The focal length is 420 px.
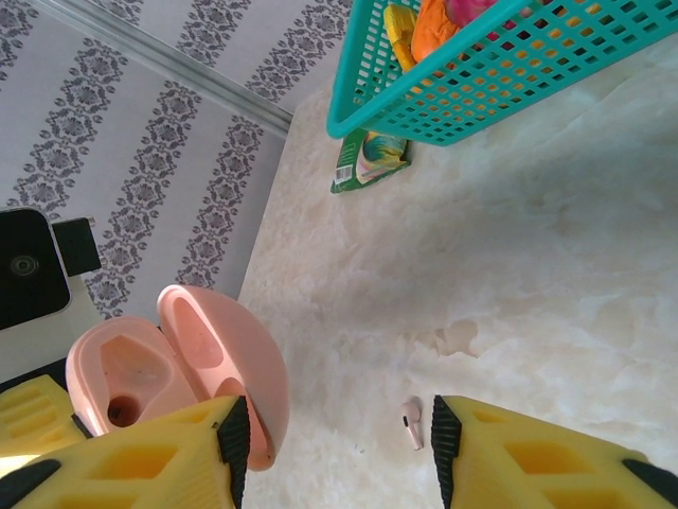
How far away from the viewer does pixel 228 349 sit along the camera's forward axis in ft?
0.318

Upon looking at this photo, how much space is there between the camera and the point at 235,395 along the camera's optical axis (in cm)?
9.8

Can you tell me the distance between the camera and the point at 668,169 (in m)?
0.218

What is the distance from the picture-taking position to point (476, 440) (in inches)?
2.72

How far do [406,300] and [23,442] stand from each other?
0.295 metres

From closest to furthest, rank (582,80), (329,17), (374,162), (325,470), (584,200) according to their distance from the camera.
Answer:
1. (584,200)
2. (582,80)
3. (325,470)
4. (374,162)
5. (329,17)

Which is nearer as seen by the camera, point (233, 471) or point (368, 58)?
point (233, 471)

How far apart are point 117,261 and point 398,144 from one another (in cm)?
52.9

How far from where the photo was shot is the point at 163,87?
0.760m

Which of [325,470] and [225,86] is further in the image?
[225,86]

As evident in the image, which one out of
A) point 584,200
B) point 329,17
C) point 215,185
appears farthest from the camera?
point 215,185

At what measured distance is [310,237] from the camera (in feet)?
1.875

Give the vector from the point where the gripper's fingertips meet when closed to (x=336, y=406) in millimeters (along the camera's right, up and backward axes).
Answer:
(-3, -104, -301)

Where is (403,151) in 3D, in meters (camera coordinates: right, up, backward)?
(0.065, 0.110, -0.426)

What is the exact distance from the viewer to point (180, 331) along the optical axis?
0.107m

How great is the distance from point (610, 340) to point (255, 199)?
713 millimetres

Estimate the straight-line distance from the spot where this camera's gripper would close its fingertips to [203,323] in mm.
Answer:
42

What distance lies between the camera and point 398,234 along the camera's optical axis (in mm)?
402

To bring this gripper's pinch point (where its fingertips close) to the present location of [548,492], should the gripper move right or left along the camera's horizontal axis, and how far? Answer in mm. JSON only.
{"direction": "right", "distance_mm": 28}

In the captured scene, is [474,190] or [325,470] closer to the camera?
[474,190]

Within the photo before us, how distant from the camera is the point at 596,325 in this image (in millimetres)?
223

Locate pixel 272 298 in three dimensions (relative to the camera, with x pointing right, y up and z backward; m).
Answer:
(-0.097, -0.058, -0.612)

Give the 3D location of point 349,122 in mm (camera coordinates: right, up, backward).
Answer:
(8, 105, -320)

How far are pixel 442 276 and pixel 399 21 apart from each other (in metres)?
0.237

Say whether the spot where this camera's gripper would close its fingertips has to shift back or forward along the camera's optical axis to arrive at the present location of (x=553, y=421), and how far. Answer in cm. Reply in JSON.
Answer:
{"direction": "forward", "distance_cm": 13.2}

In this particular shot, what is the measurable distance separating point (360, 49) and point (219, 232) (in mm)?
502

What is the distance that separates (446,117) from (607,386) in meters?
0.216
